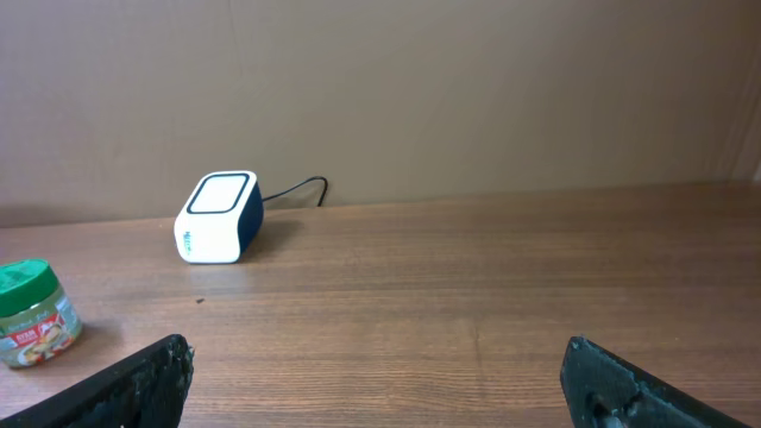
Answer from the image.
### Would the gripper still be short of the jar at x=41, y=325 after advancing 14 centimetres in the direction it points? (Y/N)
Y

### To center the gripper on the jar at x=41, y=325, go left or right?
left

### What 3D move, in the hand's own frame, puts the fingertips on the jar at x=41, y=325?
31.5 centimetres left; 17.2 centimetres down; 20.7 centimetres forward

